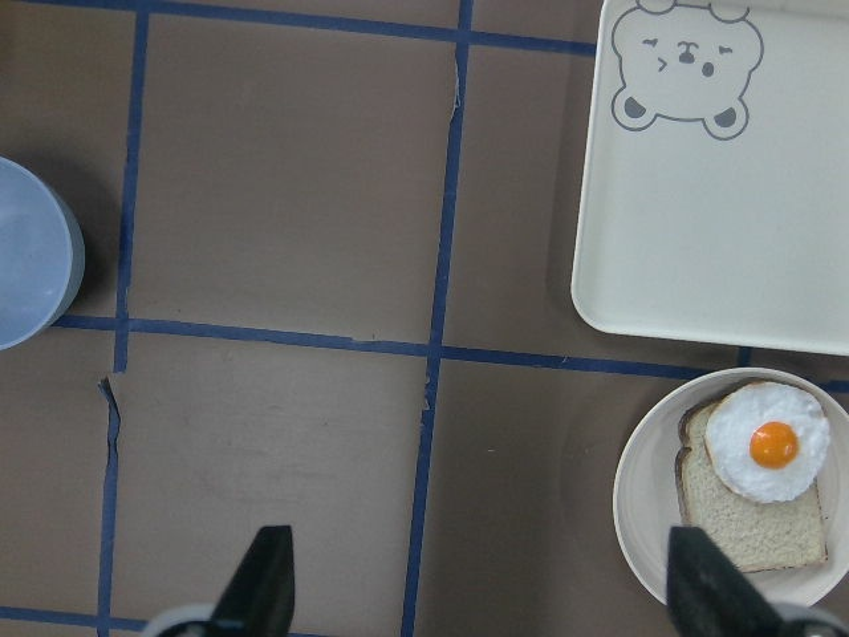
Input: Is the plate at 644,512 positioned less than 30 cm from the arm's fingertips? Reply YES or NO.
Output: NO.
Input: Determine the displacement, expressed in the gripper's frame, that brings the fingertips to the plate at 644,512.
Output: 15.3 cm right, then 12.7 cm down, then 30.7 cm forward.
